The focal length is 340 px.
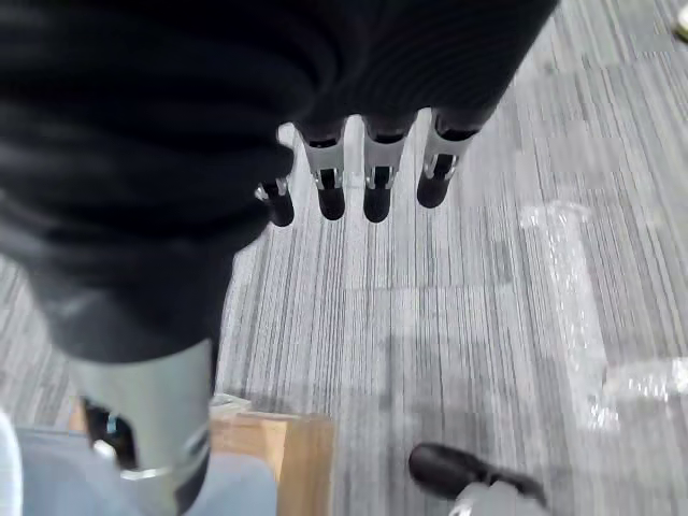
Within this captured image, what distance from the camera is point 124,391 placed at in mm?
88

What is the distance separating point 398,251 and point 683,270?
17.08 inches

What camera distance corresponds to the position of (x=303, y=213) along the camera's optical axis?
0.763 m

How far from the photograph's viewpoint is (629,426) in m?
0.471

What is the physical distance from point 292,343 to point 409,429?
256 mm

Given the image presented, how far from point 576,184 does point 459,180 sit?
19.7cm

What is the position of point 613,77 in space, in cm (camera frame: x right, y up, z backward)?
(55.5, 38.7, -65.0)

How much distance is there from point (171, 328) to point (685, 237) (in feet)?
2.454

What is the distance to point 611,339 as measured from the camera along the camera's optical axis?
51.1 cm

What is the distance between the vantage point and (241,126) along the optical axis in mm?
60

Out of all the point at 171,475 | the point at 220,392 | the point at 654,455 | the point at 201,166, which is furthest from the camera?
the point at 220,392

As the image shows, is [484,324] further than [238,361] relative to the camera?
No

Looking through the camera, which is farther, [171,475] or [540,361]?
[540,361]

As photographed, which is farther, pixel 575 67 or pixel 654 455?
pixel 575 67

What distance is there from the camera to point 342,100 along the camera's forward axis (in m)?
0.083

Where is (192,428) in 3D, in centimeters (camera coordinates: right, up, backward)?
(-4.5, -5.1, -11.3)

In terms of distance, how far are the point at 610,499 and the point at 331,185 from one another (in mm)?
587

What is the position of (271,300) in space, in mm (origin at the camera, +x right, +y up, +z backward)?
(-118, -51, -707)

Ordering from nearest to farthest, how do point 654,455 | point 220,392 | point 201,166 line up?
point 201,166 → point 654,455 → point 220,392

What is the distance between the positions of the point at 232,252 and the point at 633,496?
0.644 m

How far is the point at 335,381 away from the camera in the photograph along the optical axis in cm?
61.5

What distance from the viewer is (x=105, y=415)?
0.308 ft

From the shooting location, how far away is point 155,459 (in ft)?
0.371
